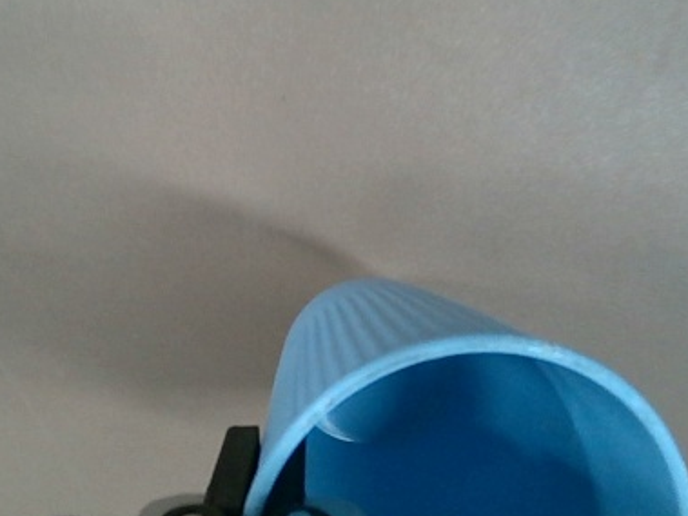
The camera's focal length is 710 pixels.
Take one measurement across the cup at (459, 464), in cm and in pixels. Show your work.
Real size ≈ 7.7 cm
Edges: (258, 468), (683, 461)
Apparent size = √((683 − 258)² + (468 − 461)²) = 425 px
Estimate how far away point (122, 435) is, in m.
0.26
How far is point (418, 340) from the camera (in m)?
0.12
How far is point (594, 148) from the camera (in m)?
0.24
